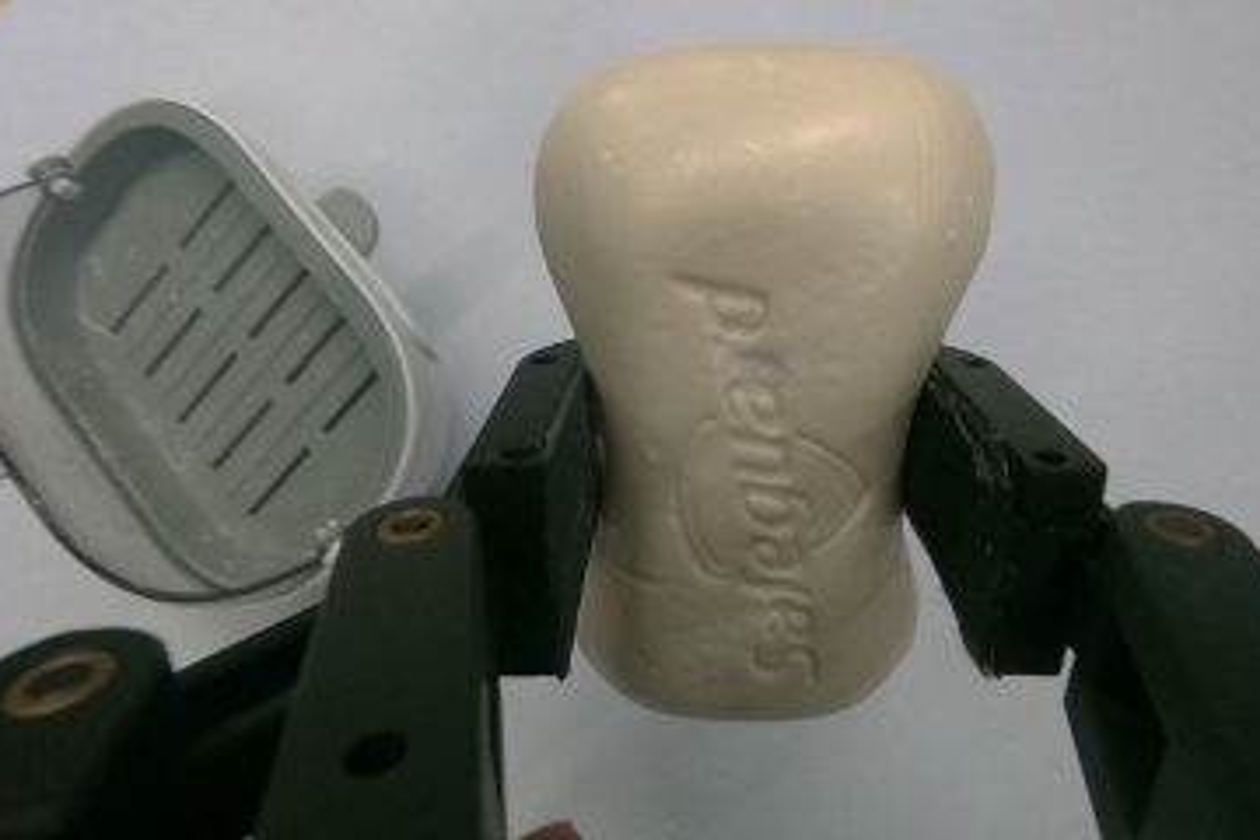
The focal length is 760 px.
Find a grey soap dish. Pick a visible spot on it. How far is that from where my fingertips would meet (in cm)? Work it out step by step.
Where the fingertips would meet: pixel (737, 387), depth ~ 10.8 cm
Grey soap dish: pixel (204, 407), depth ~ 19.3 cm
Ahead = object depth - fingertip depth = 19.3 - 10.8 = 8.5 cm
Right of the fingertips ~ -13.3 cm
Down from the fingertips ~ 0.1 cm
Straight-line distance = sqrt(ahead**2 + right**2 + down**2) = sqrt(8.5**2 + (-13.3)**2 + 0.1**2) = 15.8 cm
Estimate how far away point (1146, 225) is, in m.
0.23
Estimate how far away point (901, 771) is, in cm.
20.2
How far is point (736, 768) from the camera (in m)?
0.20
